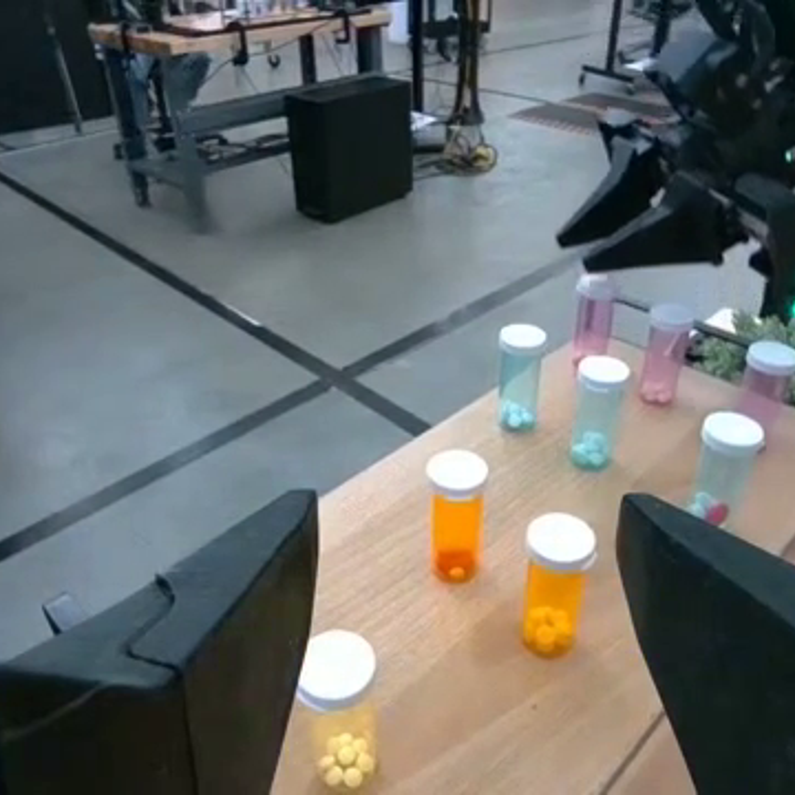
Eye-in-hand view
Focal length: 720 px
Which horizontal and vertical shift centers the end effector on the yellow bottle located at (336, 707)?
35 millimeters left and 108 millimeters down in the gripper's frame.

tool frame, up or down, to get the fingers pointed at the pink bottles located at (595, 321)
To aim directly at the pink bottles located at (595, 321), the end effector must shift, in its own frame, down.

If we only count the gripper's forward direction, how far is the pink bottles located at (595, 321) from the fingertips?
Close to 370 millimeters.

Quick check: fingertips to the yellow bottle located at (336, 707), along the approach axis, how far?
Approx. 78 millimeters.

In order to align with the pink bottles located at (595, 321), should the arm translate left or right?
Right, that's it.

